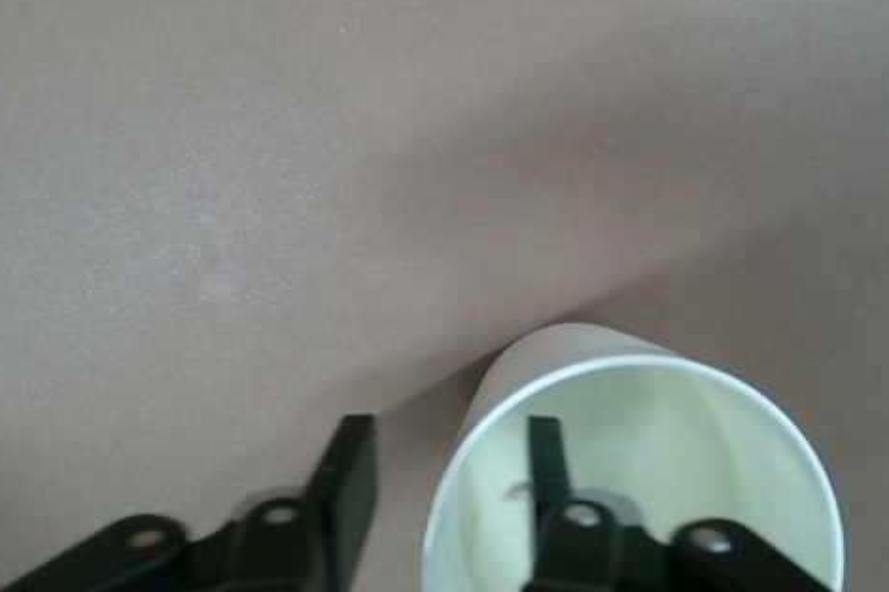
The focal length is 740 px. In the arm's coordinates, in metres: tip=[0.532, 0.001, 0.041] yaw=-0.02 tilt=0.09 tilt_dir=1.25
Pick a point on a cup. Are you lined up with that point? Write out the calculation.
Cup: at (670, 439)
Where the gripper would land: (448, 484)
Gap right in the picture ≈ 0.060 m
Gap up in the picture ≈ -0.004 m
Picture right, in the arm's axes = (cos(yaw), sin(yaw)) = (cos(-0.02), sin(-0.02)) = (1.000, -0.020)
Picture up, in the arm's axes = (-sin(yaw), cos(yaw)) = (0.020, 1.000)
Move = gap right × picture right + gap up × picture up = 0.060 × (1.000, -0.020) + (-0.004) × (0.020, 1.000) = (0.060, -0.005) m
Target = tip + move = (0.532, 0.001) + (0.060, -0.005) = (0.592, -0.004) m
Length of the move = √(0.060² + (-0.005)²) = 0.060 m
Lined up (within 0.02 m)? 0.060 ≥ 0.02, so no
